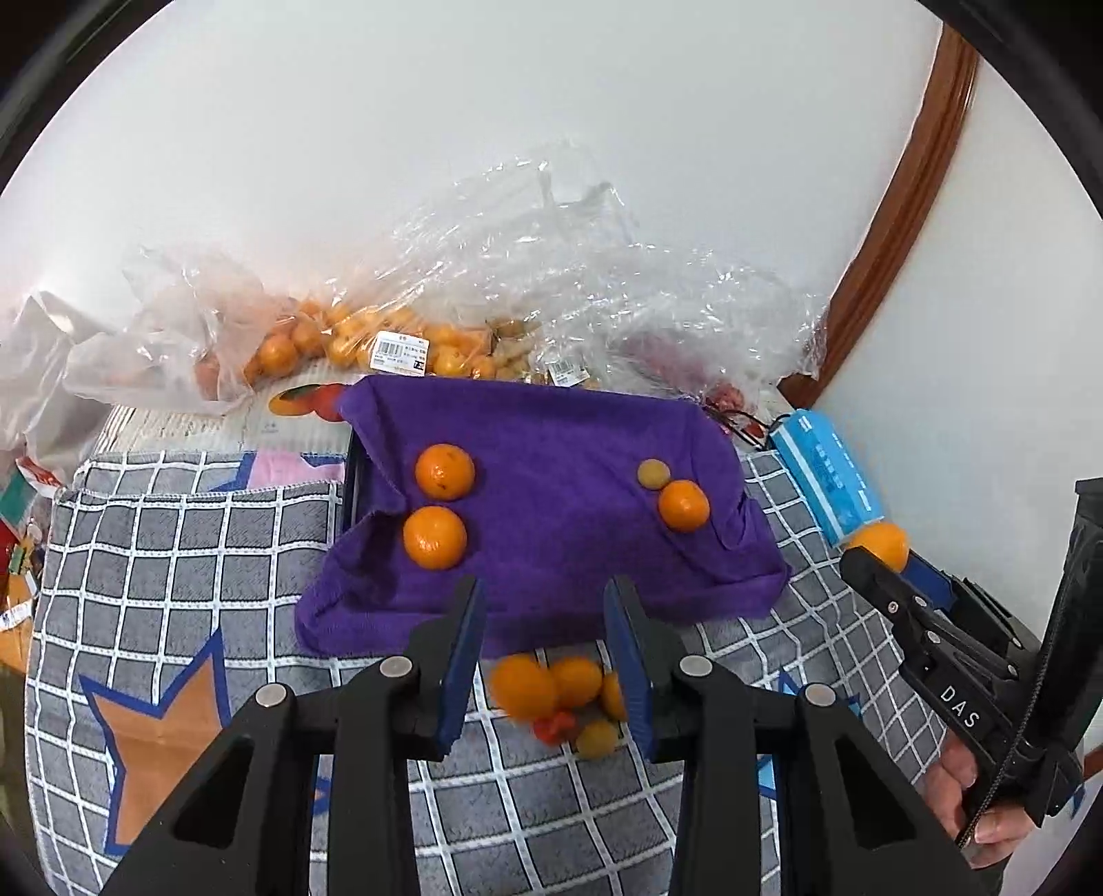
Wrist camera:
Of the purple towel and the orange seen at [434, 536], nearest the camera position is the orange.
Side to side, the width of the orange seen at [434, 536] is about 40 mm.
